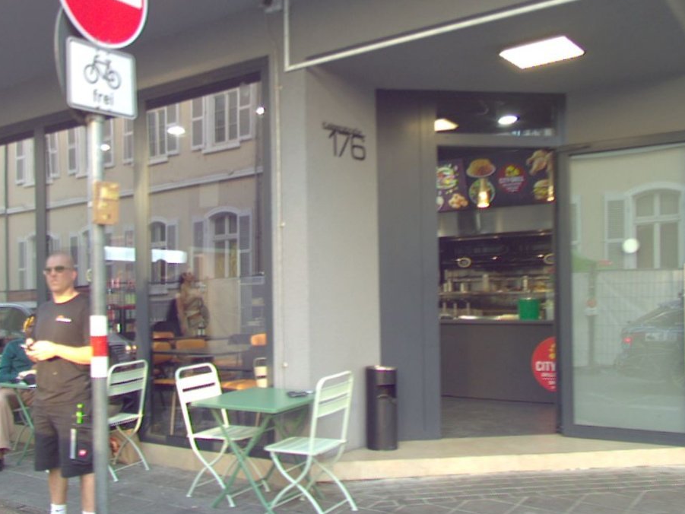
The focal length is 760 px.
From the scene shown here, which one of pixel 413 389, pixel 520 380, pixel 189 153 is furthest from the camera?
pixel 189 153

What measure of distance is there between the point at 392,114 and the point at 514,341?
346 cm

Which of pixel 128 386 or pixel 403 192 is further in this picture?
pixel 403 192

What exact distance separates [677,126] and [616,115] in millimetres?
508

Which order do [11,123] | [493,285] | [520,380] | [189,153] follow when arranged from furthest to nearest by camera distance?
[189,153] → [493,285] → [520,380] → [11,123]

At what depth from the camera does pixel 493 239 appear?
11518 millimetres

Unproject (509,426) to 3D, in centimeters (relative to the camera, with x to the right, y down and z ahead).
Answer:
(181, 180, 843)

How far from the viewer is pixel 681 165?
6099 mm

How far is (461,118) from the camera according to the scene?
7674 millimetres

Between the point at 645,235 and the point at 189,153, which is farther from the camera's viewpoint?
the point at 189,153

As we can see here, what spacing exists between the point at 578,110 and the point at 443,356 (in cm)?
227

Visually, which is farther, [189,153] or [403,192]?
[189,153]

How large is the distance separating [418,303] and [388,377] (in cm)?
71

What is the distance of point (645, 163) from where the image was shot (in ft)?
20.5

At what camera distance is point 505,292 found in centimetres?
1095

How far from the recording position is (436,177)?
6239 mm

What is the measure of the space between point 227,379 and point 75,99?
2881mm

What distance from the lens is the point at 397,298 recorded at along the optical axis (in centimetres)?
612

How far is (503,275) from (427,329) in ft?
18.0

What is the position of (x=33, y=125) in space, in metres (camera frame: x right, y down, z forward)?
(-2.94, -1.22, 7.04)

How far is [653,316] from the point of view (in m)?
6.23

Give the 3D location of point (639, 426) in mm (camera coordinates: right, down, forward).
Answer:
(2272, 1278, 6047)

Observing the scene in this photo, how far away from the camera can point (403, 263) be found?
6.18 metres
